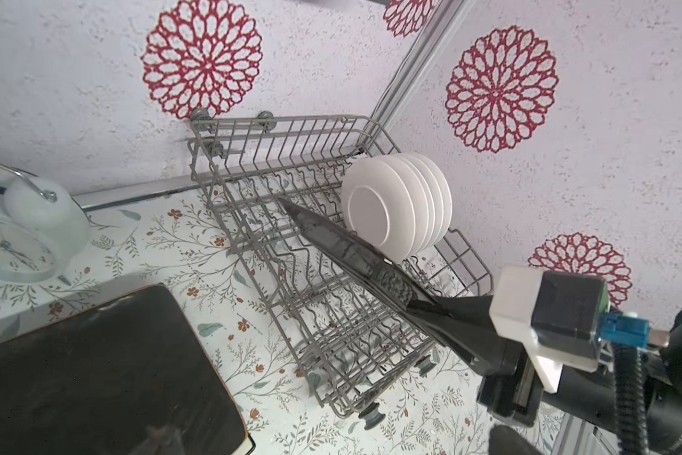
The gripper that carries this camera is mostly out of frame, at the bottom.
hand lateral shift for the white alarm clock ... 12 inches left.
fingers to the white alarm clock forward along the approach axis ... 9 inches.
